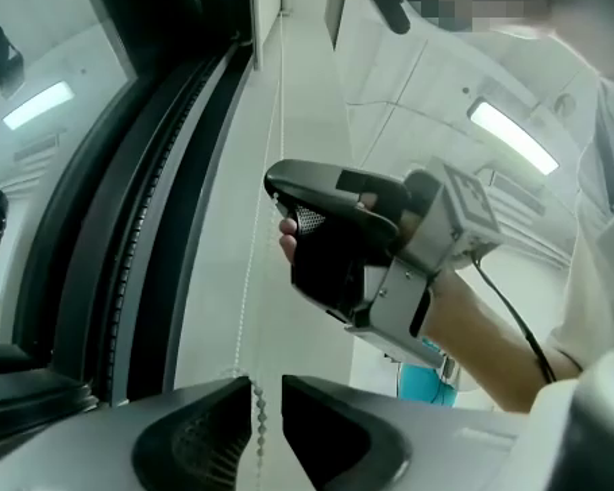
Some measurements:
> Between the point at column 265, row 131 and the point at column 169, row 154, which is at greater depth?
The point at column 265, row 131.
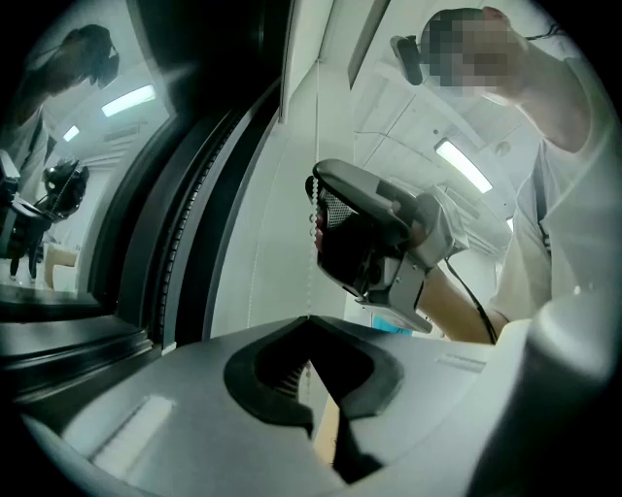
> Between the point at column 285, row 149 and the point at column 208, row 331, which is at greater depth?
The point at column 285, row 149.
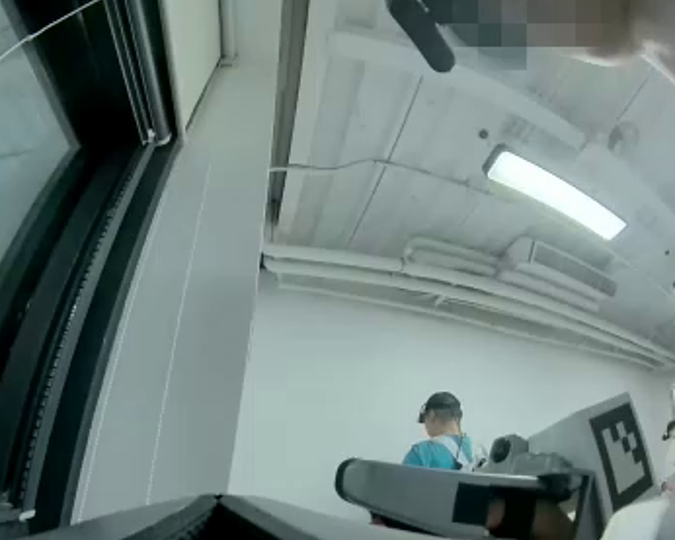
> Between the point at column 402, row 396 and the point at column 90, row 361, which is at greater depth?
The point at column 402, row 396.
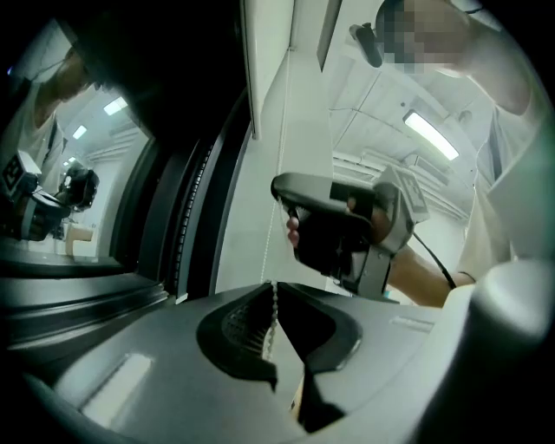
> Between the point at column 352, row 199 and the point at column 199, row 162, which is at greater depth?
The point at column 199, row 162.
